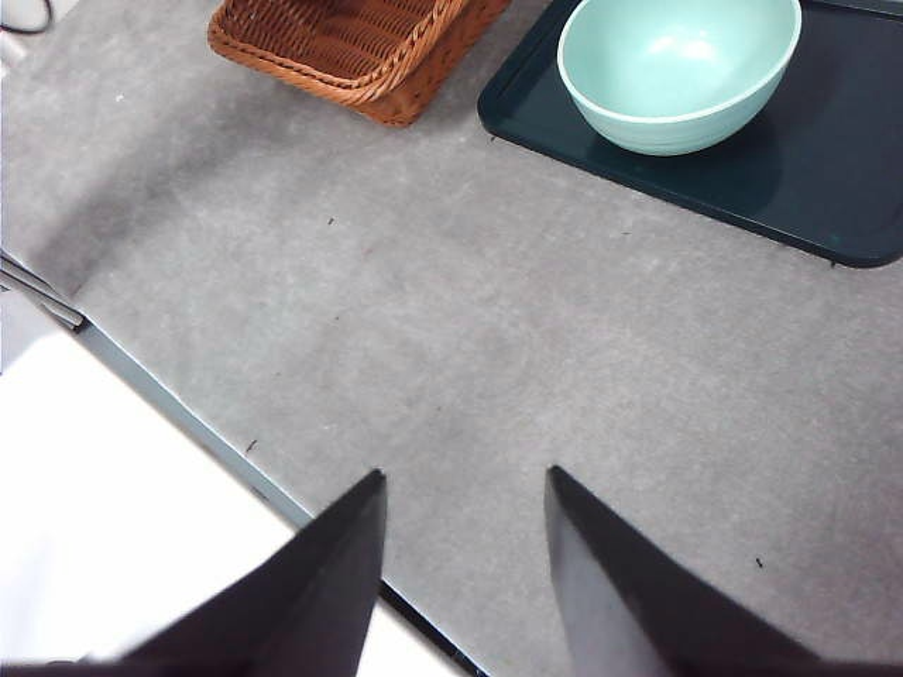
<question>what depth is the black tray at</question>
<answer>Looks like 0.33 m.</answer>
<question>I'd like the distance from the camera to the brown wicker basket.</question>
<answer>It's about 0.47 m away.</answer>
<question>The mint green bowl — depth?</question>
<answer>Around 0.39 m.</answer>
